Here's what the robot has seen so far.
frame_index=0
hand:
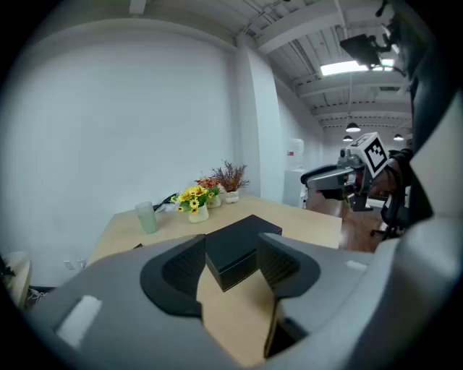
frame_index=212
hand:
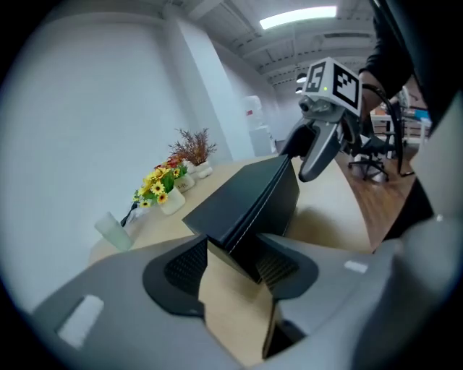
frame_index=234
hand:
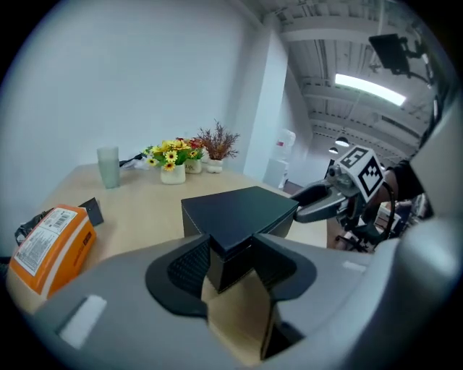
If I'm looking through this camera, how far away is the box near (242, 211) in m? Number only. 0.135
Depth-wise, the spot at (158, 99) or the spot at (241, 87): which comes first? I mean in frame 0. spot at (158, 99)
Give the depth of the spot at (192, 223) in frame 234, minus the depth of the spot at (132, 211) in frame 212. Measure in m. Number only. -0.340
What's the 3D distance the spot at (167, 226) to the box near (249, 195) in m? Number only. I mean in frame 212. 0.344
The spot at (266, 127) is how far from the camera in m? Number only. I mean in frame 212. 1.444
